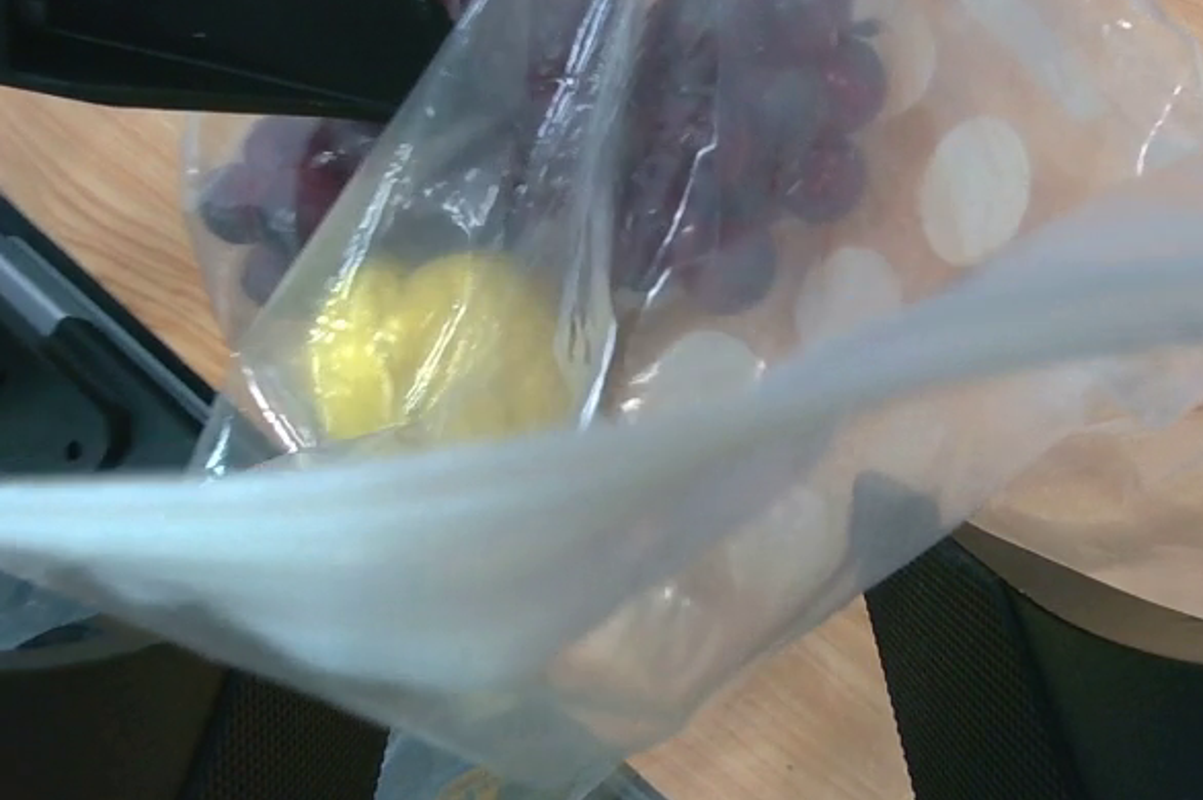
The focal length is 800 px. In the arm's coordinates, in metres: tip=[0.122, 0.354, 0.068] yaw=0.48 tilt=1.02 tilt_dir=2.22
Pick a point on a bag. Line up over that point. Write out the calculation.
Bag: at (805, 386)
Going straight down, the gripper lands at: (687, 503)
Offset right in the picture: about 0.027 m
Offset up in the picture: about 0.028 m
Picture right, in the arm's axes = (cos(yaw), sin(yaw)) = (cos(0.48), sin(0.48)) = (0.887, 0.462)
Picture up, in the arm's axes = (-sin(yaw), cos(yaw)) = (-0.462, 0.887)
Move = offset right * picture right + offset up * picture up = 0.027 * (0.887, 0.462) + 0.028 * (-0.462, 0.887) = (0.011, 0.037) m
Goal = tip + move = (0.122, 0.354) + (0.011, 0.037) = (0.133, 0.391) m
Distance to move = sqrt(0.011^2 + 0.037^2) = 0.039 m
Lined up before moving (within 0.02 m)? 0.039 >= 0.02, so no
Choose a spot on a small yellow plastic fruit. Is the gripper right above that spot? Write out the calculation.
Small yellow plastic fruit: at (440, 347)
Going straight down, the gripper lands at: (687, 503)
Offset right in the picture: about -0.046 m
Offset up in the picture: about 0.033 m
Picture right, in the arm's axes = (cos(yaw), sin(yaw)) = (cos(0.48), sin(0.48)) = (0.887, 0.462)
Picture up, in the arm's axes = (-sin(yaw), cos(yaw)) = (-0.462, 0.887)
Move = offset right * picture right + offset up * picture up = -0.046 * (0.887, 0.462) + 0.033 * (-0.462, 0.887) = (-0.056, 0.008) m
Goal = tip + move = (0.122, 0.354) + (-0.056, 0.008) = (0.066, 0.362) m
Distance to move = sqrt((-0.056)^2 + 0.008^2) = 0.057 m
Lined up (within 0.02 m)? 0.057 >= 0.02, so no
